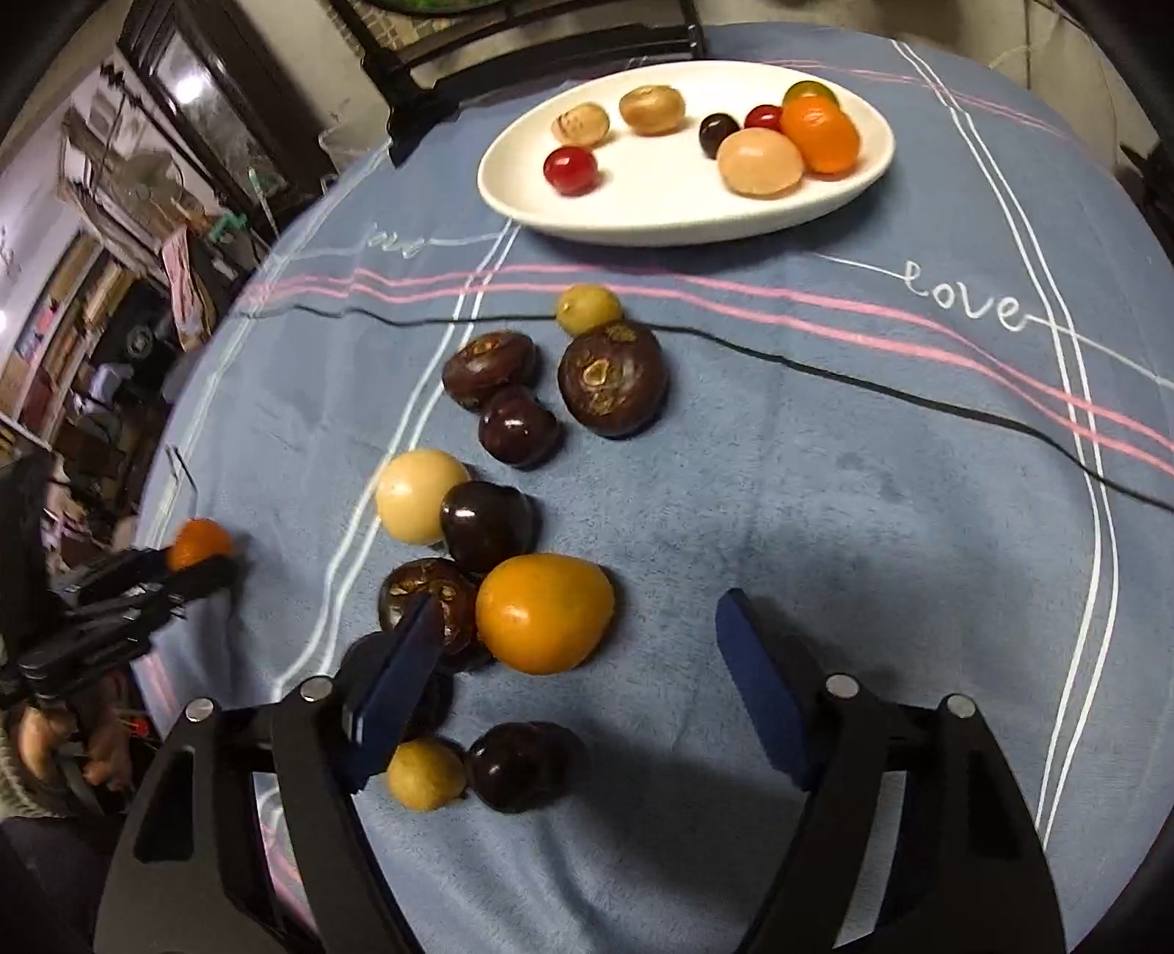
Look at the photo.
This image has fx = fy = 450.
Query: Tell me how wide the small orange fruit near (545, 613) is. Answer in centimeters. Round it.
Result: around 4cm
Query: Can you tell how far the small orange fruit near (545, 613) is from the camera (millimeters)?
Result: around 120mm
